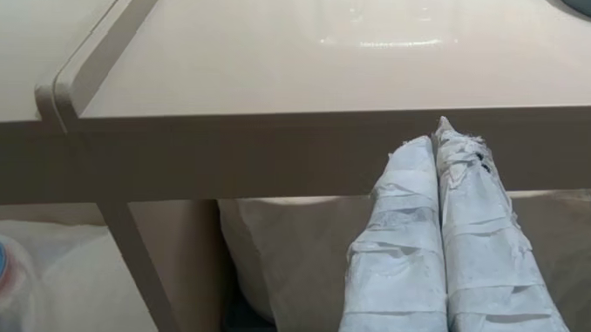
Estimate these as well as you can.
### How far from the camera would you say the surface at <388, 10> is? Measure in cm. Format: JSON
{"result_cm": 58.7}

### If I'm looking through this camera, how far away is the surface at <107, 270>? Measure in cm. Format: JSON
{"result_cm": 90.4}

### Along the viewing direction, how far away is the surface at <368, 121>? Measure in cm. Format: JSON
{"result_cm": 45.1}

